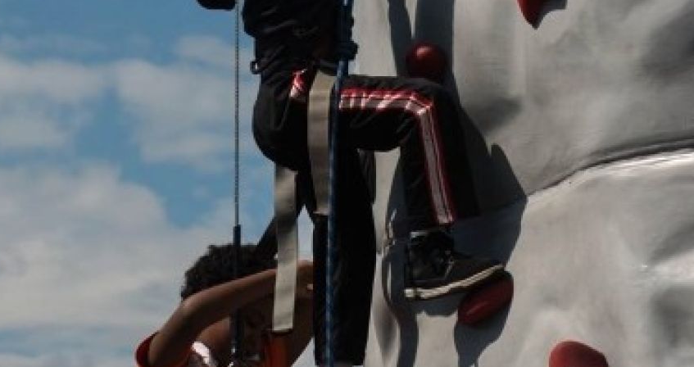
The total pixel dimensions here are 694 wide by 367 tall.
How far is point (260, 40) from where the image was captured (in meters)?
6.69

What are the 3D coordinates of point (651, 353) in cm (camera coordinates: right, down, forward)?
(76, 42, 522)

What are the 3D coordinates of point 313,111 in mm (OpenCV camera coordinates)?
(-103, -222, 6375)

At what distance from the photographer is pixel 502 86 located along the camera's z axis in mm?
6080

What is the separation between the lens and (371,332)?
699 cm

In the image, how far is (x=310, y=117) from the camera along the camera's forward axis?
20.9 feet

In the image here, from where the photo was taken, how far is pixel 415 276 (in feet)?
20.6

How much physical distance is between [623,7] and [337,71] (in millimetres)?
1290

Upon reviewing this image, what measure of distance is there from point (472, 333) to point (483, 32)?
89cm

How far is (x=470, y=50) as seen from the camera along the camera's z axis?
20.5ft

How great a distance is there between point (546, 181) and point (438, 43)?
80 cm

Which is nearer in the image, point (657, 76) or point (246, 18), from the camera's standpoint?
point (657, 76)

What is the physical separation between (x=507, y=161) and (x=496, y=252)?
0.27m

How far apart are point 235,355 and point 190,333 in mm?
236

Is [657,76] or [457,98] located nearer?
[657,76]

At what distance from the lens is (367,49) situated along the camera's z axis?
7.20 meters

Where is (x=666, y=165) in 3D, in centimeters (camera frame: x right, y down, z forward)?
(81, -5, 531)

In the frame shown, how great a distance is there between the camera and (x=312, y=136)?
6396 millimetres

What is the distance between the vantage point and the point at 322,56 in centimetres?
662

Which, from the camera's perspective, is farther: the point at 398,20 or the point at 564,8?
the point at 398,20

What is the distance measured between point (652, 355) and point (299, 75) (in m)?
1.74
